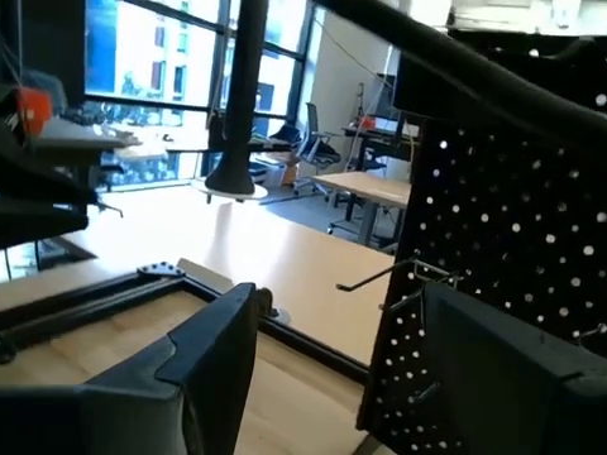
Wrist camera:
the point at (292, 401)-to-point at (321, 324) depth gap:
20.6cm.
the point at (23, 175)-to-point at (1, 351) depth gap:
20.4cm.
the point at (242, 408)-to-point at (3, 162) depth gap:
18.2cm.
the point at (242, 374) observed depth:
8.9cm.
